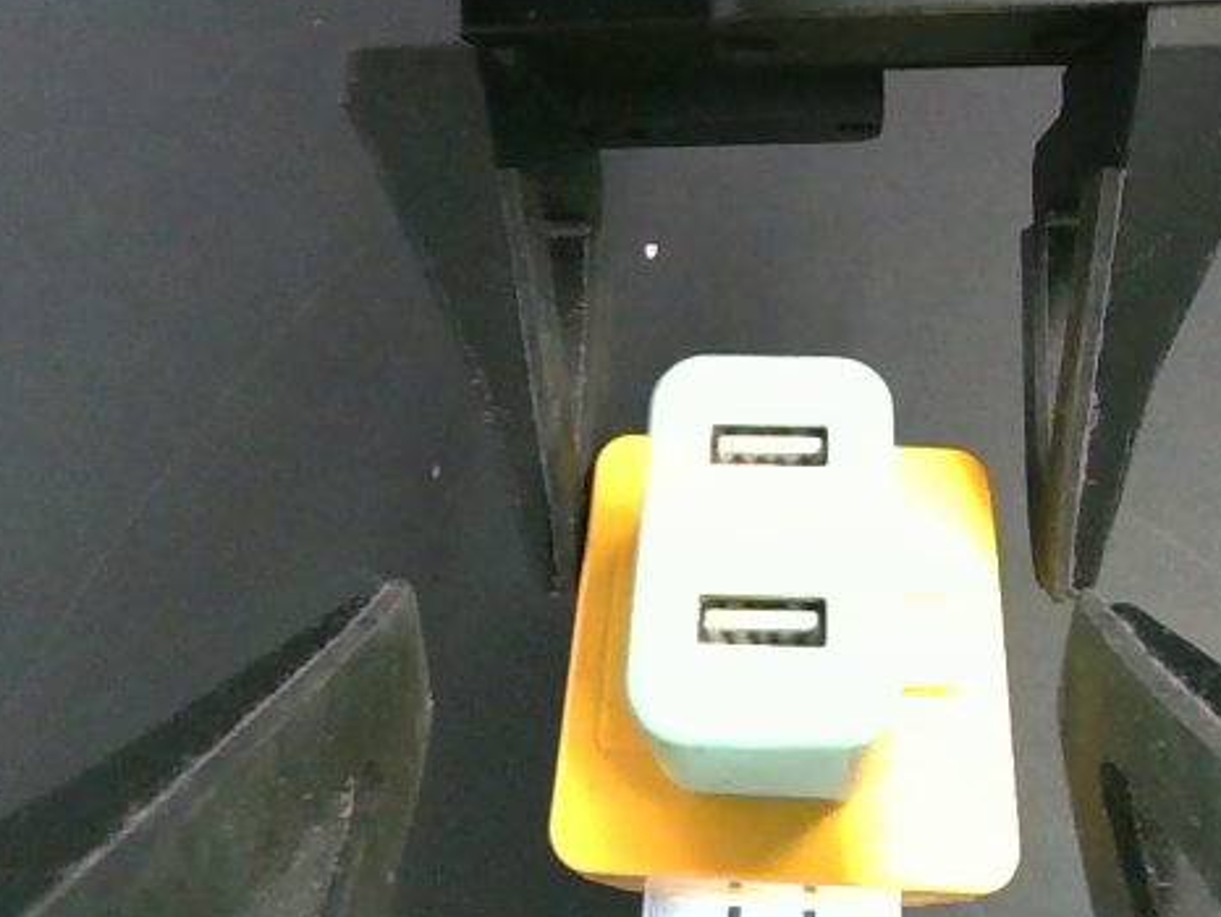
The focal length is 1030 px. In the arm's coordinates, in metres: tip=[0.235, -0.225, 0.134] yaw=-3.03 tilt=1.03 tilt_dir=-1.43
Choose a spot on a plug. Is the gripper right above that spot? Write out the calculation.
Plug: pixel (763, 664)
Going straight down, the gripper lands at: (746, 668)
Gap right in the image ~ 0.002 m
Gap up in the image ~ 0.000 m
Image right, in the arm's axes = (cos(yaw), sin(yaw)) = (cos(-3.03), sin(-3.03)) = (-0.994, -0.111)
Image up, in the arm's axes = (-sin(yaw), cos(yaw)) = (0.111, -0.994)
Move = gap right * image right + gap up * image up = 0.002 * (-0.994, -0.111) + 0.000 * (0.111, -0.994) = (-0.002, 0.000) m
Target = tip + move = (0.235, -0.225) + (-0.002, 0.000) = (0.233, -0.225) m
Length of the move = sqrt((-0.002)**2 + 0.000**2) = 0.002 m
Lined up (within 0.02 m)? 0.002 < 0.02, so yes
